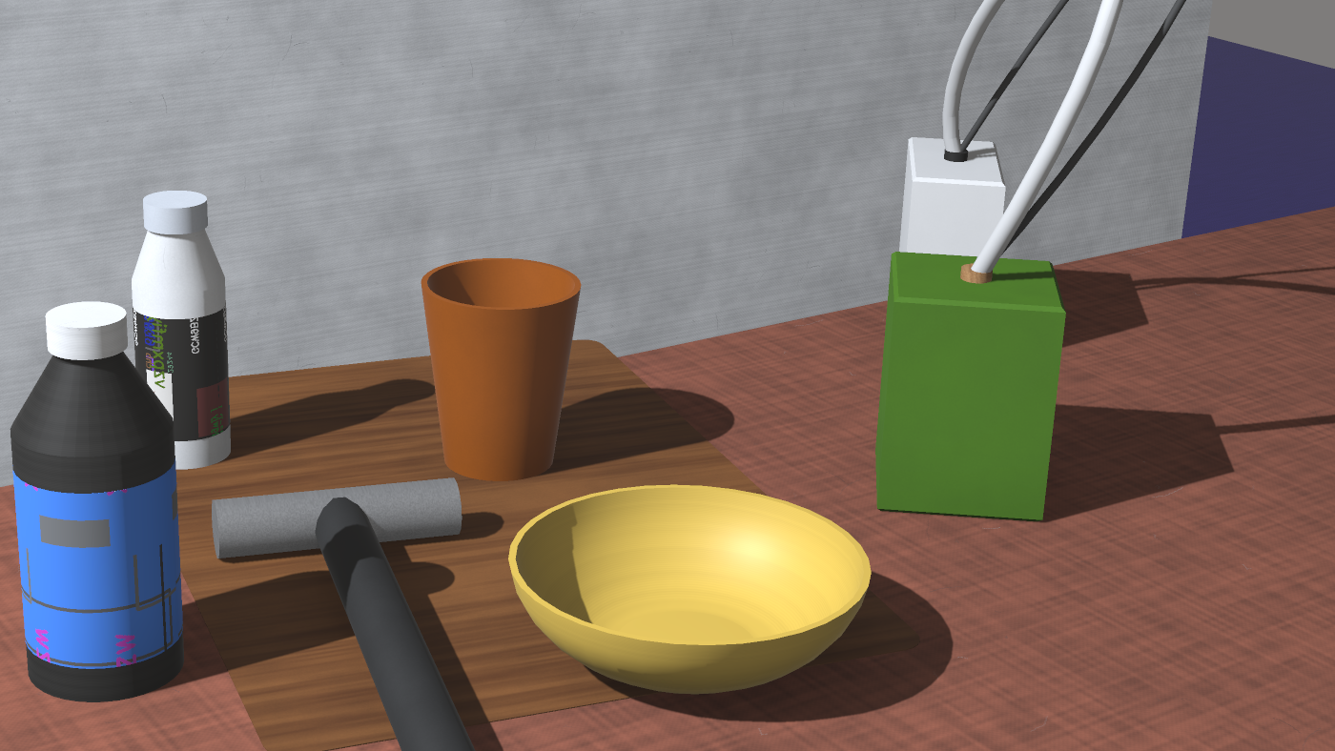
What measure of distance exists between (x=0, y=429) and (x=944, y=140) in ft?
2.092

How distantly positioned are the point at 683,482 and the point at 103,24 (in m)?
0.538

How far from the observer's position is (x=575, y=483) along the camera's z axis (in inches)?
42.35

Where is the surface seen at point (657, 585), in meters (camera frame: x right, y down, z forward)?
(-0.004, 0.092, 0.957)

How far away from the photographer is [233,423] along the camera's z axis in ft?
3.704

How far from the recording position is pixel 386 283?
1.555 m

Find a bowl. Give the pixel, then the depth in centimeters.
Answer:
[688,585], 95.9 centimeters

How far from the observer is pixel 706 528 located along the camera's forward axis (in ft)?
3.182

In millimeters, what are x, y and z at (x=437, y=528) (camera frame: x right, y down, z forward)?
(-106, 70, 1001)

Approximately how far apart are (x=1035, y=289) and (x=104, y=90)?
64.9 centimetres

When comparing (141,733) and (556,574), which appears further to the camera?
(556,574)

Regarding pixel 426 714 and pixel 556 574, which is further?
pixel 556 574

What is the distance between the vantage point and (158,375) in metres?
1.055

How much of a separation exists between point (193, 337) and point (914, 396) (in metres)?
0.347

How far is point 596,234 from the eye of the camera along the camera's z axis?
1650mm

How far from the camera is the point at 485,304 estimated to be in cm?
110.3

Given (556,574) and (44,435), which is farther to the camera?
(556,574)

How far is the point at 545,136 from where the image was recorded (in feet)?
5.231
